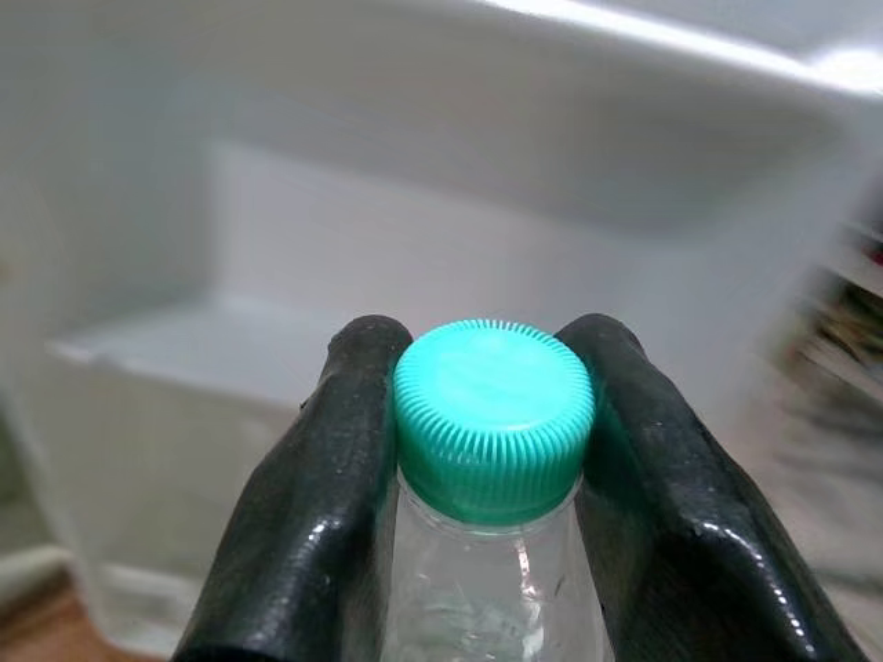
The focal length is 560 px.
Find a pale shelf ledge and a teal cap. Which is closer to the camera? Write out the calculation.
Pale shelf ledge: pixel (243, 348), depth ~ 32.2 cm
Teal cap: pixel (494, 400), depth ~ 7.5 cm
Compare the depths: 7.5 < 32.2
Closer to the camera: teal cap
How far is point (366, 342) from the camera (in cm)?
8.6
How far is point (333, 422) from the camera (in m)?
0.066
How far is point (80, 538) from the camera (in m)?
0.398
